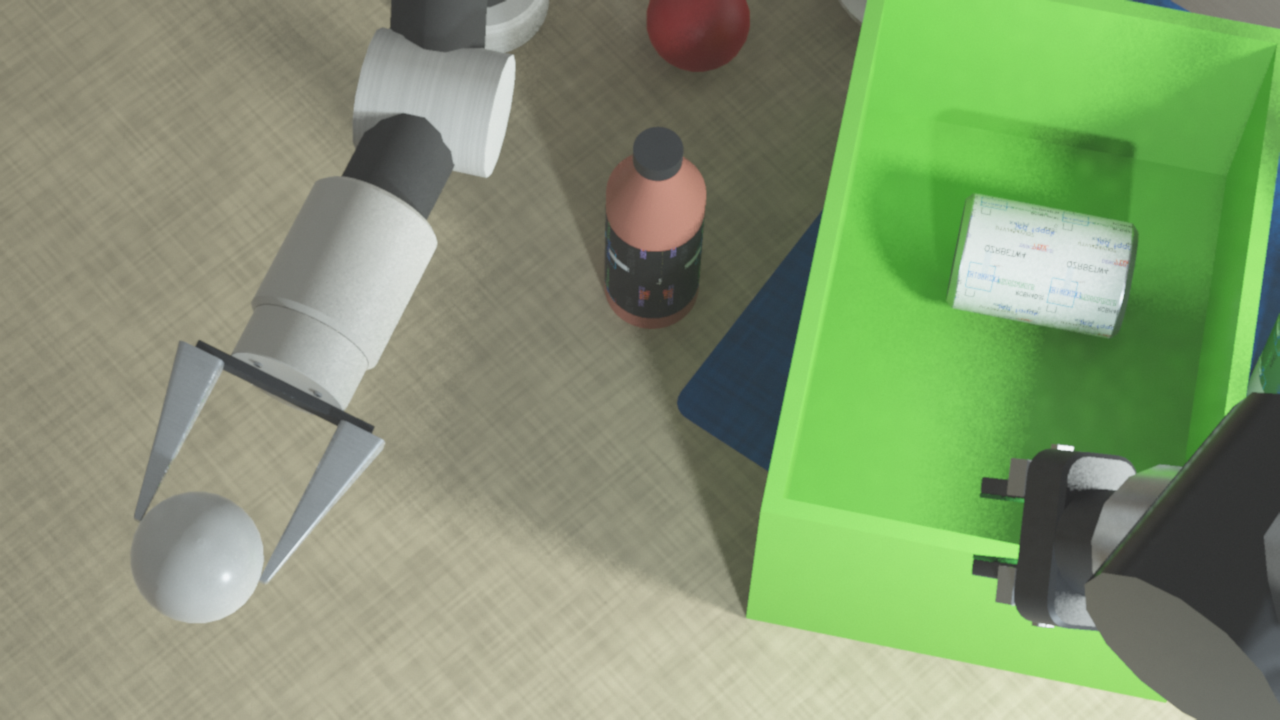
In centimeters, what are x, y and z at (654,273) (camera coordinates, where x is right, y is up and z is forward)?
(0.9, 5.3, 196.6)

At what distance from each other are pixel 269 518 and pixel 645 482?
0.770ft

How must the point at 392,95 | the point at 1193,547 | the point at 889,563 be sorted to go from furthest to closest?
the point at 889,563 → the point at 392,95 → the point at 1193,547

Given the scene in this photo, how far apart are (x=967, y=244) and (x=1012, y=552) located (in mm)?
263

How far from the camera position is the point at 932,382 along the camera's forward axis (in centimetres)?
202.0

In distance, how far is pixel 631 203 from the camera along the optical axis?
191.3cm

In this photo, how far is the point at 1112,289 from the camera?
197.6 cm

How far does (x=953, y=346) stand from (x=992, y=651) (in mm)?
217

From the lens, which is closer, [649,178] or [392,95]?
[392,95]

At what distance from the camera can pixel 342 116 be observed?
82.64 inches

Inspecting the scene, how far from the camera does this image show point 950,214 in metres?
2.072

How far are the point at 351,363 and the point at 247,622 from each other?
0.365 metres

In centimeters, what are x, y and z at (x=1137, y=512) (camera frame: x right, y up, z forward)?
(22.7, -7.0, 145.5)

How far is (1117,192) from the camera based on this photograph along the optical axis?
208.1cm

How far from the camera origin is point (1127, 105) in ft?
6.681

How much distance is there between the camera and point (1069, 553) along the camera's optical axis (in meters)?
1.518

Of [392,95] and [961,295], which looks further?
[961,295]
